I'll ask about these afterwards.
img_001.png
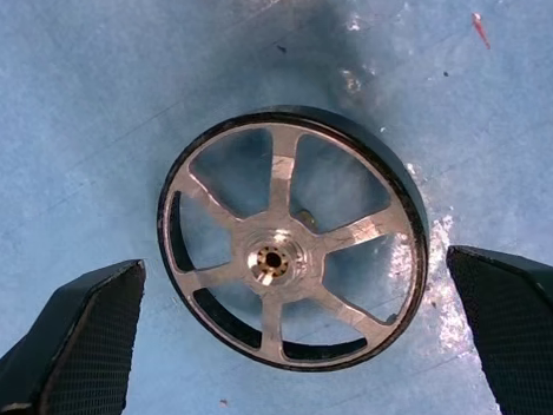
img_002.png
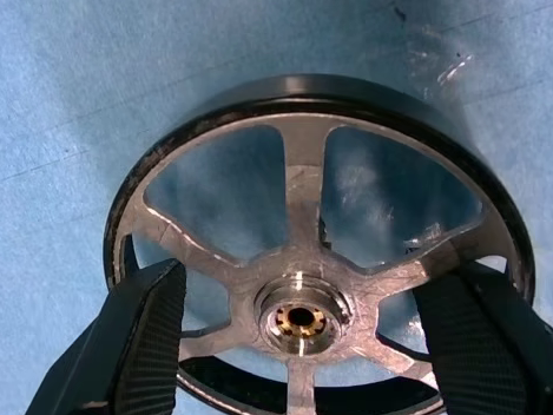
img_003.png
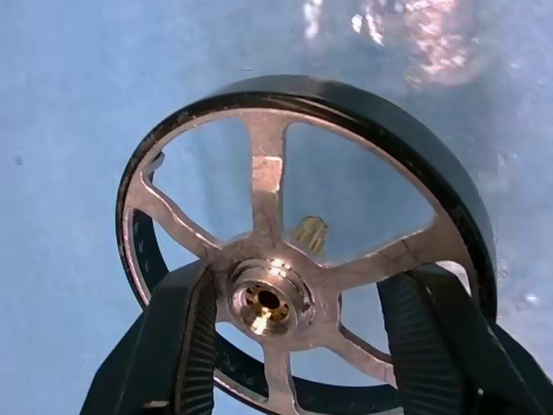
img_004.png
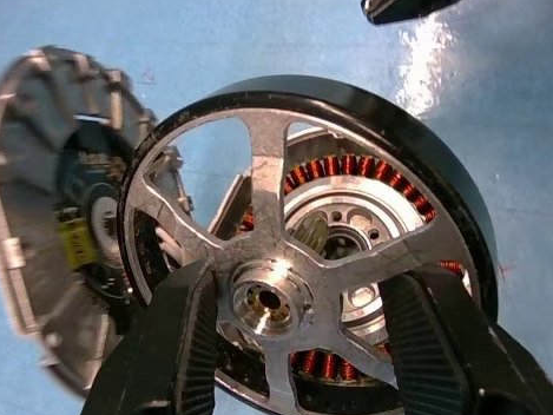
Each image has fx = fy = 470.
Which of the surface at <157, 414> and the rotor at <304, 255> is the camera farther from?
The rotor at <304, 255>

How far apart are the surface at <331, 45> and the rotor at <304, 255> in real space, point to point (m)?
0.176 m

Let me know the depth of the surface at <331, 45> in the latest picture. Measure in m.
0.242 m

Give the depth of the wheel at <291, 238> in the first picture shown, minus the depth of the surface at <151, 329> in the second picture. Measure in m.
0.055 m

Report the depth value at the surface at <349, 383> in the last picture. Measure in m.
0.116 m

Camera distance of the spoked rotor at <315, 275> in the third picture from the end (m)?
0.096 m

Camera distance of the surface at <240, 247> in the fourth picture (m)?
0.100 m

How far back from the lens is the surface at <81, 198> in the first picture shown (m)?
0.159 m

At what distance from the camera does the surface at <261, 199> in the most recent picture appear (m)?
0.095 m

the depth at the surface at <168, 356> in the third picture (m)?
0.068 m

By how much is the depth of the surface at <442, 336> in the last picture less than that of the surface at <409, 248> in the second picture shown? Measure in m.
0.037 m

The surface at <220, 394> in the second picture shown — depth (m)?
0.121 m

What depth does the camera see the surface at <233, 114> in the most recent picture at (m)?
0.090 m

